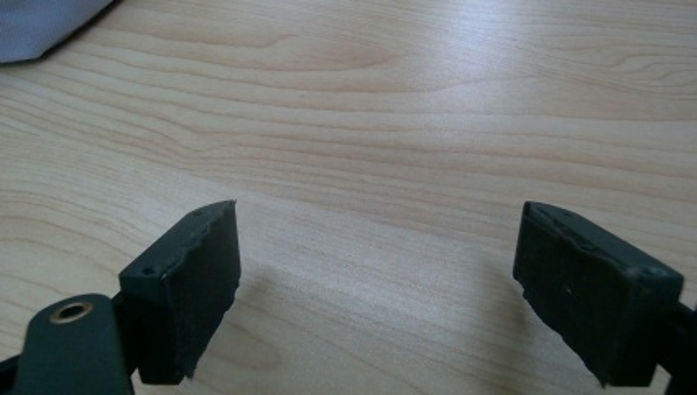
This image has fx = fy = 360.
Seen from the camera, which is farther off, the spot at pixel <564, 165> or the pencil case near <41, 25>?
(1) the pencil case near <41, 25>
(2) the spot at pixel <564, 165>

1

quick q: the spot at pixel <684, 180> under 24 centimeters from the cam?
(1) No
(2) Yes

2

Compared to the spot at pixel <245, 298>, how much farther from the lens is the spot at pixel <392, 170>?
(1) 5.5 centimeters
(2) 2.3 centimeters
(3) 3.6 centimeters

2

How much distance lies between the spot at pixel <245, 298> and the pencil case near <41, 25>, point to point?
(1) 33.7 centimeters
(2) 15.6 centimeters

2

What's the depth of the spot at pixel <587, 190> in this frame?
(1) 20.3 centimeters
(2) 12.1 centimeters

2

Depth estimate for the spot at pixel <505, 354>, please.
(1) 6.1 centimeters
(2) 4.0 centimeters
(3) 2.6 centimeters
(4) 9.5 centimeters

4

